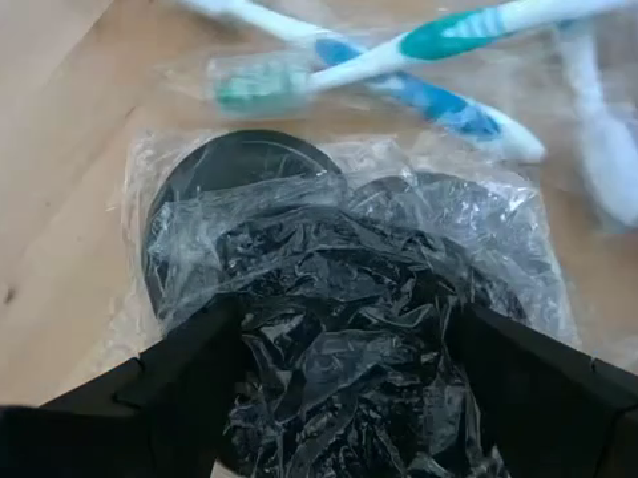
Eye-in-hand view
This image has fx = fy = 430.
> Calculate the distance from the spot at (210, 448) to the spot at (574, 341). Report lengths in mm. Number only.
101
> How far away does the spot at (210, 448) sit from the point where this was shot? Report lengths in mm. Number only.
83
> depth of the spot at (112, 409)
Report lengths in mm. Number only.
56
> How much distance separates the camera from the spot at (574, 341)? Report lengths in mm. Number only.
121
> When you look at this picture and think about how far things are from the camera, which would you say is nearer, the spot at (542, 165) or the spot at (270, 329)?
spot at (270, 329)
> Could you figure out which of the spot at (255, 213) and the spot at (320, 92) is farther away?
spot at (320, 92)
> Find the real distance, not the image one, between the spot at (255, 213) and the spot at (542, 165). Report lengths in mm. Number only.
93
